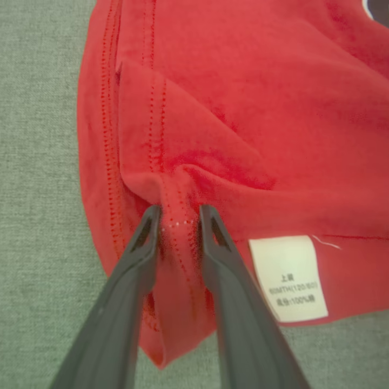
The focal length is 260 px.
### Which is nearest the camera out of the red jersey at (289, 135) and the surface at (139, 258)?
surface at (139, 258)

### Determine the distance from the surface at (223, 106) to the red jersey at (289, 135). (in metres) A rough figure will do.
0.04

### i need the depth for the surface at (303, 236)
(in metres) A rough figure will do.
0.12

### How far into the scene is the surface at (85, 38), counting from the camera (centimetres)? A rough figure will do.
14

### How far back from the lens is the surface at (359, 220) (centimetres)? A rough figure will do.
13

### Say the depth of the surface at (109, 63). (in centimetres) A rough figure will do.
13

